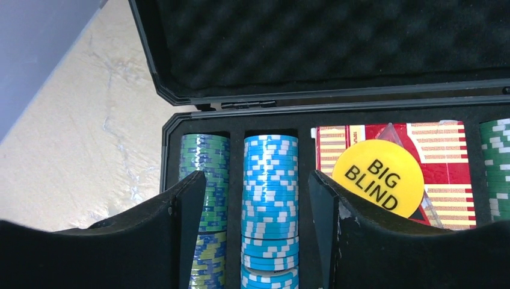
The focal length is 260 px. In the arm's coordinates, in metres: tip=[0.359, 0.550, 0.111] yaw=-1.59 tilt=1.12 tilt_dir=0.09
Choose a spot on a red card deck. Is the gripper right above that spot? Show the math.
Red card deck: pixel (448, 154)
Going straight down, the gripper lands at: (265, 179)
Error right in the picture ≈ 0.113 m
Error up in the picture ≈ 0.013 m
Picture right, in the arm's axes = (cos(yaw), sin(yaw)) = (cos(-1.59), sin(-1.59)) = (-0.019, -1.000)
Picture up, in the arm's axes = (-sin(yaw), cos(yaw)) = (1.000, -0.019)
Move = error right × picture right + error up × picture up = 0.113 × (-0.019, -1.000) + 0.013 × (1.000, -0.019) = (0.011, -0.113) m
Goal = tip + move = (0.359, 0.550) + (0.011, -0.113) = (0.370, 0.437) m
Length of the move = √(0.011² + (-0.113)²) = 0.114 m
Lined up (within 0.02 m)? 0.114 ≥ 0.02, so no
